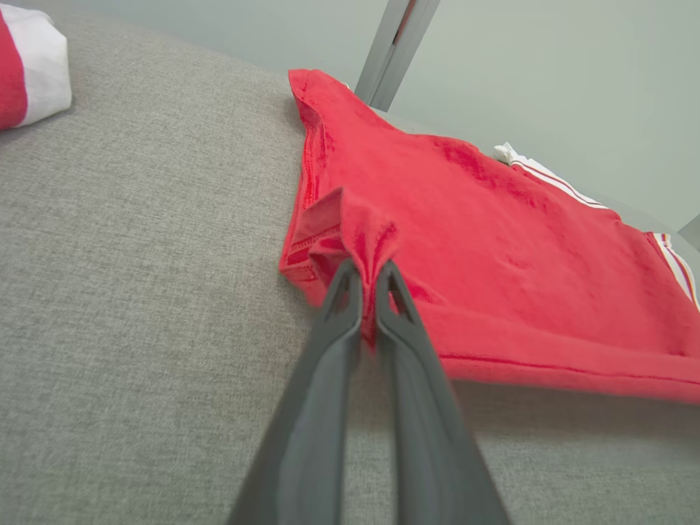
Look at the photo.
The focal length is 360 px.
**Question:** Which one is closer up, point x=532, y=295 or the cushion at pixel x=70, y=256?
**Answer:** The cushion at pixel x=70, y=256

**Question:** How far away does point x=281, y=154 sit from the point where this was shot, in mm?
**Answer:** 240 millimetres

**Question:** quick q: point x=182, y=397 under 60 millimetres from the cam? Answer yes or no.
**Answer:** No

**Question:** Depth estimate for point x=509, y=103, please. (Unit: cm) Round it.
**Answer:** 69 centimetres

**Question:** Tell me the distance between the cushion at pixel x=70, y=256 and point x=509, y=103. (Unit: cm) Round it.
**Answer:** 76 centimetres

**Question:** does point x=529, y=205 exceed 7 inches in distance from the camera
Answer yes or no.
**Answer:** Yes

